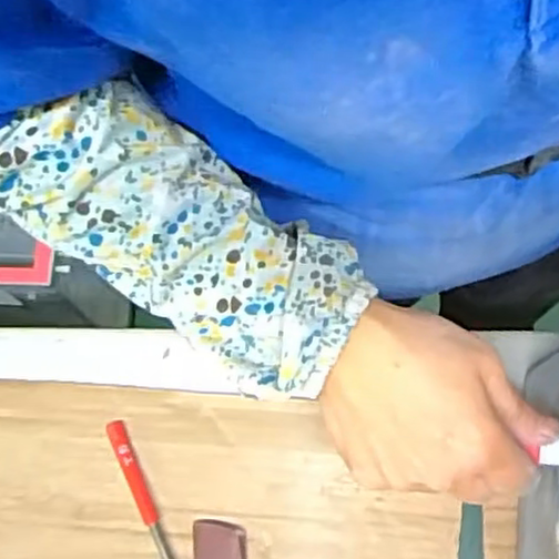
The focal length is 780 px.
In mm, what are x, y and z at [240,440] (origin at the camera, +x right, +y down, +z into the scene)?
(-22, 92, 442)

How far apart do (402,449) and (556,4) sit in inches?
7.31

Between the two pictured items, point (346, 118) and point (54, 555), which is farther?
point (54, 555)

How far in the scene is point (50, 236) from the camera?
0.328 m

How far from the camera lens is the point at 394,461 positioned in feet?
1.075

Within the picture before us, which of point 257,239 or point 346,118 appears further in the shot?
point 257,239

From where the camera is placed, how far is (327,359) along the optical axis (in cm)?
32.3

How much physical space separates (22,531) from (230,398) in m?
0.134

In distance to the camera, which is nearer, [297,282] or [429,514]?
[297,282]

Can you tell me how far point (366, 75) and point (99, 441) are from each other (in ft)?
0.960

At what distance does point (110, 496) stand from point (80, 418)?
0.153ft

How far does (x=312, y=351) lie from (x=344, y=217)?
0.092 meters

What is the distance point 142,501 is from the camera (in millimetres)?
426

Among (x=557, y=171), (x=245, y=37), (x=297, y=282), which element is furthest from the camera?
(x=557, y=171)

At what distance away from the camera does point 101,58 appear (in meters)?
0.292

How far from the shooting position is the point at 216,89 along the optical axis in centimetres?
26.7

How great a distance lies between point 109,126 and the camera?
0.308 metres

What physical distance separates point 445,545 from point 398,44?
300 mm

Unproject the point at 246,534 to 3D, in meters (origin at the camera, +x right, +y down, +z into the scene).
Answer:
(-0.018, 0.141, 0.425)

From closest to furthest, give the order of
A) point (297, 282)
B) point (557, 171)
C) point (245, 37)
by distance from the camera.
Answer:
point (245, 37) < point (297, 282) < point (557, 171)

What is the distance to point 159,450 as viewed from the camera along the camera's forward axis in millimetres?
439

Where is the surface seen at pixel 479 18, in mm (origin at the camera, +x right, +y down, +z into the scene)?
(54, -70, 212)

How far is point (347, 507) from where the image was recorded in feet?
1.392
